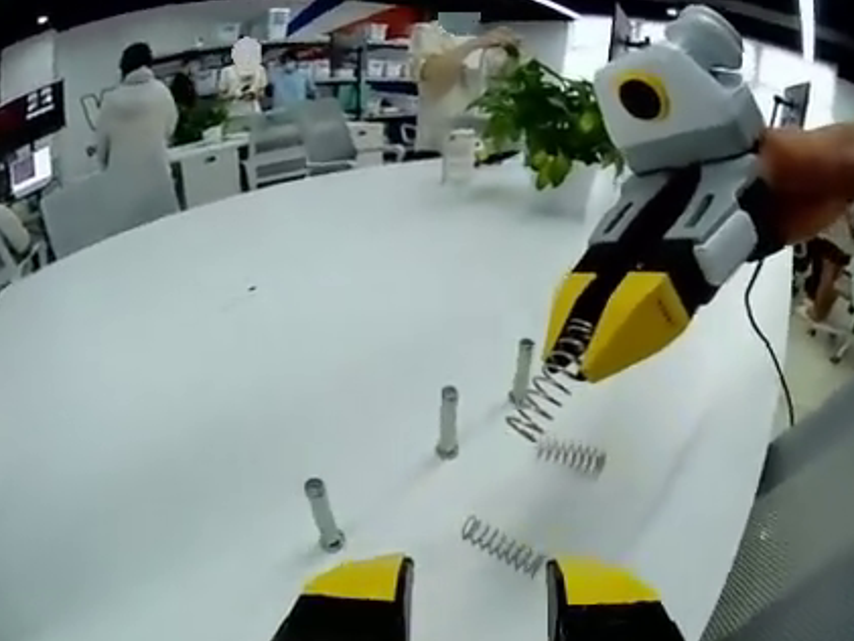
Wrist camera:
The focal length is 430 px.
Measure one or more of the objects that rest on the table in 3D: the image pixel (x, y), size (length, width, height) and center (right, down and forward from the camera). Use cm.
- metal bolt: [331, 538], [1.4, 0.8, 5.9], [-6.1, 11.2, 21.9] cm
- metal bolt: [447, 447], [1.2, 0.7, 5.6], [1.4, 7.4, 28.8] cm

